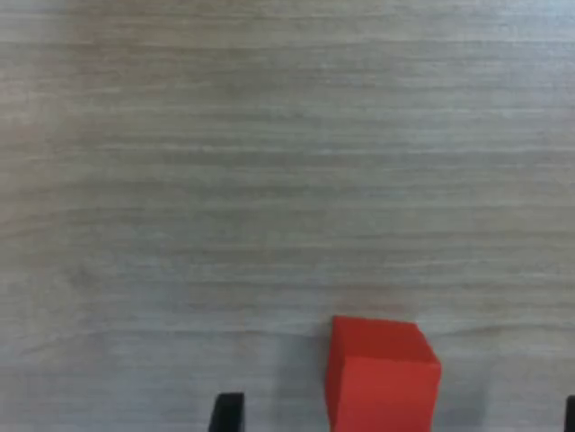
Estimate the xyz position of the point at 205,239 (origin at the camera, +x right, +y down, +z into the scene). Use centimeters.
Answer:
(-2.4, 0.6, 15.9)

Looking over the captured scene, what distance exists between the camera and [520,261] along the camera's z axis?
16.4cm

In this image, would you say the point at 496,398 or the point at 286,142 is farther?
the point at 496,398

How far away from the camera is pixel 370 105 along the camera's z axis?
152 millimetres

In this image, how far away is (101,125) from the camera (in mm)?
151

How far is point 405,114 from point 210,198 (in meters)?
0.059

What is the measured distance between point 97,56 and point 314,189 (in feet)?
0.223

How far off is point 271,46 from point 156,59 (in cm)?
3.1

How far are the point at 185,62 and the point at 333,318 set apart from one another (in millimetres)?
85

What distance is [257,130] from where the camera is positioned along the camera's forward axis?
0.152 m

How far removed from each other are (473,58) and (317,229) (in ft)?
0.207

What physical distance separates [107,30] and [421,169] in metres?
0.093

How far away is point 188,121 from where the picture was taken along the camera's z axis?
0.496 feet

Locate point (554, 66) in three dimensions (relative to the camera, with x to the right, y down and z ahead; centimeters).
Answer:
(7.3, -4.1, 15.1)

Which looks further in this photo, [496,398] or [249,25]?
[496,398]

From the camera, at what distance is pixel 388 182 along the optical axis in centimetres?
15.7

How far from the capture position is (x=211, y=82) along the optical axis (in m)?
0.149

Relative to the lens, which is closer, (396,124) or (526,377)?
(396,124)

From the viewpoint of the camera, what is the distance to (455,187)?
6.22 inches

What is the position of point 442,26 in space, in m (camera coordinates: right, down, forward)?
(0.041, -0.051, 0.147)

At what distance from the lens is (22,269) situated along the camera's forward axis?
6.29 inches
